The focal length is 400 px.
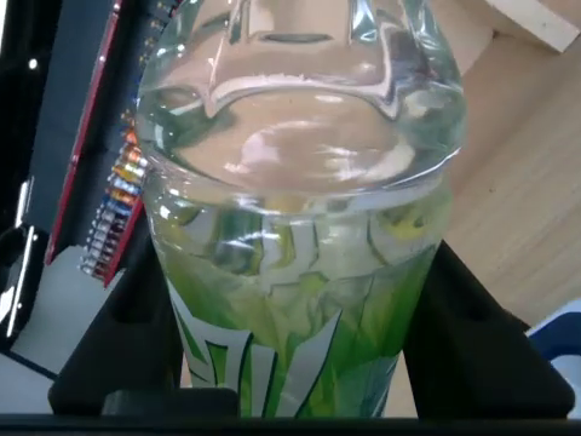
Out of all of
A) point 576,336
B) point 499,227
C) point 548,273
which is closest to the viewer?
point 576,336

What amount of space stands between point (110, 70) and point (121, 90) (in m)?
0.094

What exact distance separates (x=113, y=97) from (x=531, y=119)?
180.2 centimetres

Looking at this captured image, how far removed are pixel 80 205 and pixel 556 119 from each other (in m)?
2.191

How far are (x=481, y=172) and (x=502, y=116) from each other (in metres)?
0.054

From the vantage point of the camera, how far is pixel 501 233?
32.2 centimetres

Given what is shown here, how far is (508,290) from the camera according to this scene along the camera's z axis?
295 millimetres

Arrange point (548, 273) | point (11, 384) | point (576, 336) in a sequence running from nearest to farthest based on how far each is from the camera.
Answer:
point (576, 336) → point (548, 273) → point (11, 384)

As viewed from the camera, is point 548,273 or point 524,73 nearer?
point 548,273

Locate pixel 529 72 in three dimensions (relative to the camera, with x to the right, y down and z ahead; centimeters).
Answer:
(21.0, -12.9, 36.6)

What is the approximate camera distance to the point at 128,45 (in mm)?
1638

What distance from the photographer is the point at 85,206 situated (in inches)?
81.19

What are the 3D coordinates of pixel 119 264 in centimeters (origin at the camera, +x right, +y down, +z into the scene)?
(-96.7, 26.4, 217.1)

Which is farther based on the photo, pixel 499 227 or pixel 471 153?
pixel 471 153

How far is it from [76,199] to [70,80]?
0.634m

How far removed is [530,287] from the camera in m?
0.280

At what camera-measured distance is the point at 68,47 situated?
162.5 cm

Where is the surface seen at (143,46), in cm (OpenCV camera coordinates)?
(-62.7, -73.0, 164.3)

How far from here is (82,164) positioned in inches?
74.77

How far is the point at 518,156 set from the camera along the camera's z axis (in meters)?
0.338

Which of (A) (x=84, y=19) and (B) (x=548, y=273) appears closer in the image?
(B) (x=548, y=273)

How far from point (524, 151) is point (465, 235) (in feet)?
0.267

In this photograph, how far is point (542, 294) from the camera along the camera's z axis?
271 millimetres
